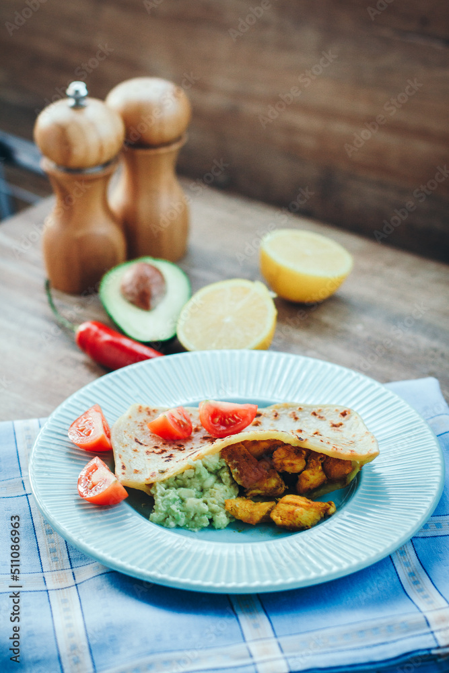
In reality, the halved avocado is 0.067 m wide.
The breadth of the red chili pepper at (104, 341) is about 0.026 m.
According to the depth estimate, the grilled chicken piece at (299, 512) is 0.534 m from the camera.
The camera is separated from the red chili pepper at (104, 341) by 0.675 m.
